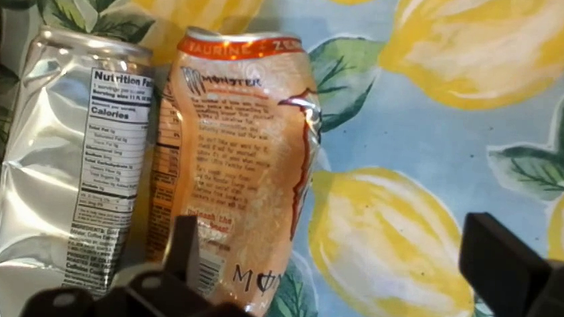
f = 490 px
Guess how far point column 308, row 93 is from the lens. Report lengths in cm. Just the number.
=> 20.6
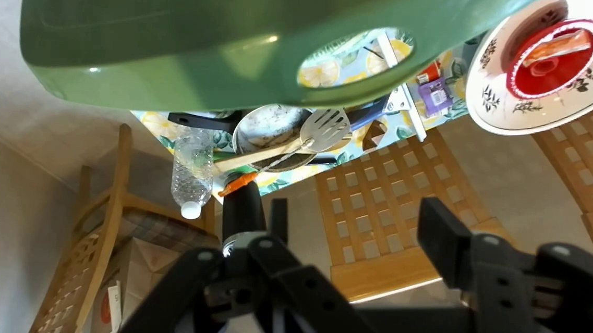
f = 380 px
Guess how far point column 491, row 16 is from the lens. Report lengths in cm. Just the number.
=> 15.0
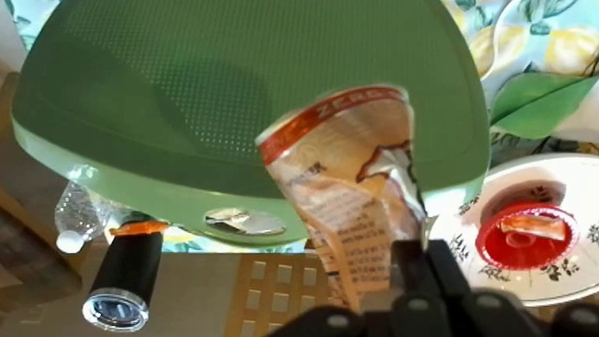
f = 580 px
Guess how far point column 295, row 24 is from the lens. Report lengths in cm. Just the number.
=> 33.6
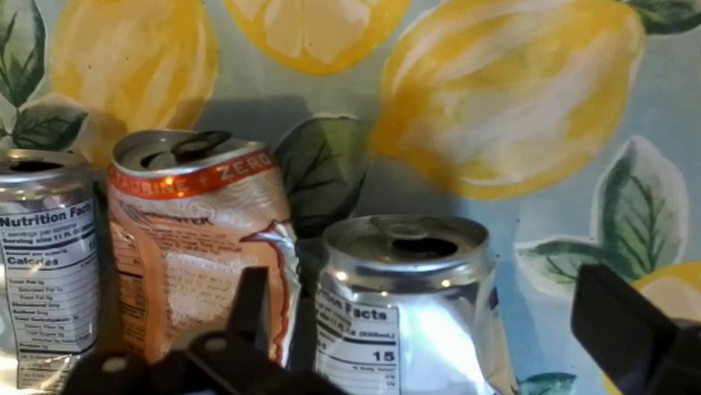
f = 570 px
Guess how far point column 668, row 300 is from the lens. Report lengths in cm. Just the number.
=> 20.4
